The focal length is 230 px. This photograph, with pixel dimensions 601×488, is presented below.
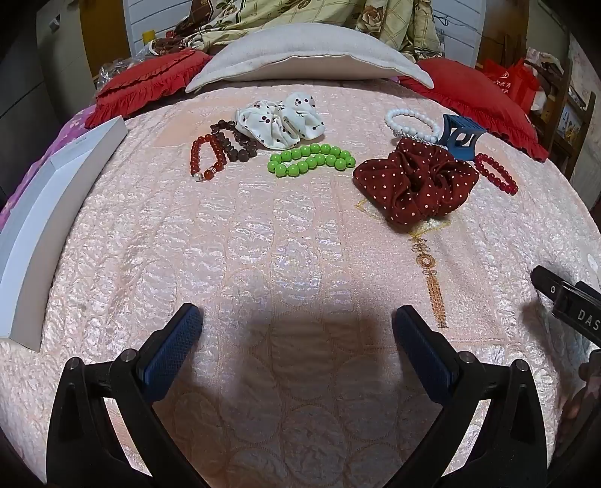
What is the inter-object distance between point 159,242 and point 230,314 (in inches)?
2.90

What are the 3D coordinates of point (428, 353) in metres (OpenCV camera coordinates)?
(0.050, 0.041, 0.071)

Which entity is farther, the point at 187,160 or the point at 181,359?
the point at 187,160

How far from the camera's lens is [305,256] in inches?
5.14

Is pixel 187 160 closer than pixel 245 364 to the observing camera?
No

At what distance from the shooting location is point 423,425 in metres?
0.075

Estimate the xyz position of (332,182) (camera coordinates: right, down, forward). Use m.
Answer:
(0.026, -0.048, 0.169)

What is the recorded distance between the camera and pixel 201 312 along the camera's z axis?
109 mm

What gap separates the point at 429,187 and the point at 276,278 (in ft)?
0.341

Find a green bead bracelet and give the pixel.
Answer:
[310, 160]

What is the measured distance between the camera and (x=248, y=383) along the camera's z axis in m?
0.091

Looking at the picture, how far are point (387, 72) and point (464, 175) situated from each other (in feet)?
0.906

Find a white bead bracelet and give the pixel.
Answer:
(412, 122)

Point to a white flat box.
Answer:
(56,225)

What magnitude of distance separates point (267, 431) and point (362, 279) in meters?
0.092

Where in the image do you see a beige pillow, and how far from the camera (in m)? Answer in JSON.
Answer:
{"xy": [308, 56], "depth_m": 0.269}

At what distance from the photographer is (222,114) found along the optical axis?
0.247 metres

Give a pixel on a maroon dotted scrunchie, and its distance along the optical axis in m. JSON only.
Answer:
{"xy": [415, 184], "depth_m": 0.131}

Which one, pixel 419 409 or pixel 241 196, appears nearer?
pixel 419 409

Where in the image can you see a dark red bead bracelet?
(206, 158)

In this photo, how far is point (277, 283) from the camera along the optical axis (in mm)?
121

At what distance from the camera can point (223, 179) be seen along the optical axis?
17.1 cm

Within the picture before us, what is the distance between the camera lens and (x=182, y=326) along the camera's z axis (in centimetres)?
8.7
